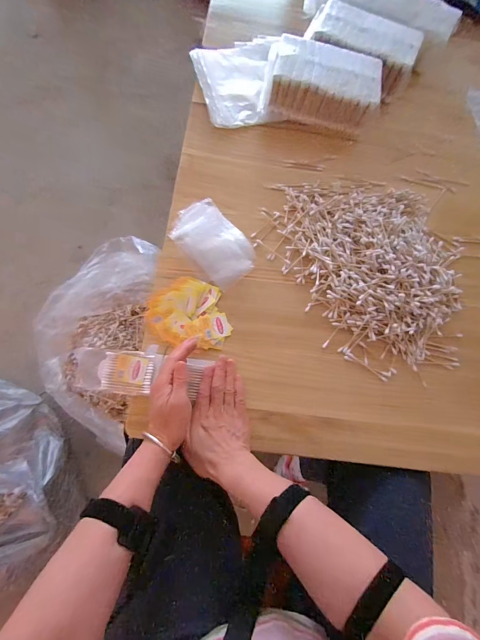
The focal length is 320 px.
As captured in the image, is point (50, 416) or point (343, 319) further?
point (50, 416)

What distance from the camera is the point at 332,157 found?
1.896 feet

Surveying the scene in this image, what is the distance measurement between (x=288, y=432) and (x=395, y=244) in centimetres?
33.1

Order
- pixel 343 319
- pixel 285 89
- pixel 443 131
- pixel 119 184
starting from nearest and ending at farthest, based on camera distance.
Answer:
pixel 343 319 → pixel 285 89 → pixel 443 131 → pixel 119 184

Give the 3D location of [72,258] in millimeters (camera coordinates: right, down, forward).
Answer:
(-596, -220, 1126)

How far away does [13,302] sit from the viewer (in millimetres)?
1033

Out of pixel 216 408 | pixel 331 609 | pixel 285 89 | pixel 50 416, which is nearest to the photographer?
pixel 331 609

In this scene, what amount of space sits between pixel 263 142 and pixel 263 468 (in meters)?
0.540

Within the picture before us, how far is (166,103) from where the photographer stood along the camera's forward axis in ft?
3.892

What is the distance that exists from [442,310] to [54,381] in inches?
32.16

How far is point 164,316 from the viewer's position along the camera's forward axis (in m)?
0.474

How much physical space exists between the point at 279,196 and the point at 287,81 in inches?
7.34

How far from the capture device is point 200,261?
0.499 meters

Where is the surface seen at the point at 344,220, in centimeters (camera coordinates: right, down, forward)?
(17.4, -16.5, 52.8)

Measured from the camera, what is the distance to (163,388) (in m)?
0.386

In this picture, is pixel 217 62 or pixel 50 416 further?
pixel 50 416

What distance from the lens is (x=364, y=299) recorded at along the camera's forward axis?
1.586 feet

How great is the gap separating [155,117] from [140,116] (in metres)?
0.055

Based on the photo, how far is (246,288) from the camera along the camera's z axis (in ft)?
1.639

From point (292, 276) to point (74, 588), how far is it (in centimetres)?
45.0

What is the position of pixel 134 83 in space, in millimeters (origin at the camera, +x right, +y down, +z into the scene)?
(-379, -851, 1142)

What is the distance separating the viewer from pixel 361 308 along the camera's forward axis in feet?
1.602

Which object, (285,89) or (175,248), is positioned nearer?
(175,248)
